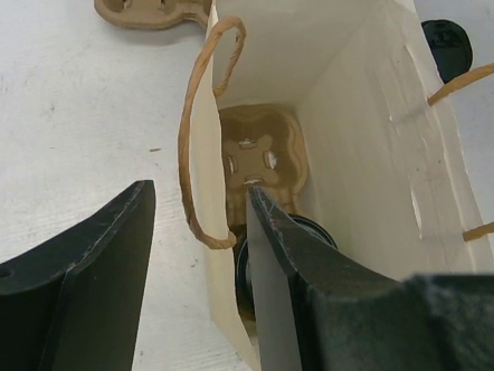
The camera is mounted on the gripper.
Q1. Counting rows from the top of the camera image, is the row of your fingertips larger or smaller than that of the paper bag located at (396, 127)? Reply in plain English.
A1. The row number is larger for the fingertips.

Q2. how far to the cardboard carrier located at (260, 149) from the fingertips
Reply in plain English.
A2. About 0.352 m.

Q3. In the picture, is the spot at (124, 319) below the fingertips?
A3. Yes.

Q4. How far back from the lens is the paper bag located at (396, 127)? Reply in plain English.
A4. 0.286 m, roughly.

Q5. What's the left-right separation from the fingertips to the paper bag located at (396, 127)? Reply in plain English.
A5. Something like 0.123 m right.

